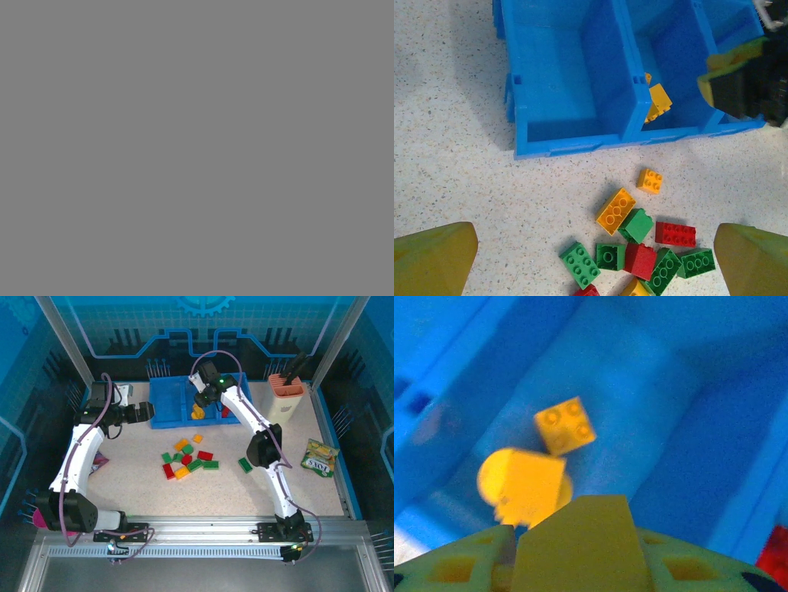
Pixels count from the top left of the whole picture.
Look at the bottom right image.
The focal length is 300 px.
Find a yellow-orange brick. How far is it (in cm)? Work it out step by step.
Pixel: (564, 426)
Edges: (541, 437), (587, 417)
Size in the image = sqrt((587 - 541)^2 + (437 - 417)^2) = 50 px
Actual size ≈ 3.4 cm
Depth = focal length * actual size / size in the image = 300 * 3.4 / 50 = 20.4 cm
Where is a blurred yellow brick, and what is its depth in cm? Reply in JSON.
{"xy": [521, 488], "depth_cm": 16.7}
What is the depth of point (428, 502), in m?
0.19
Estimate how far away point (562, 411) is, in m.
0.20
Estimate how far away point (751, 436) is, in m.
0.15
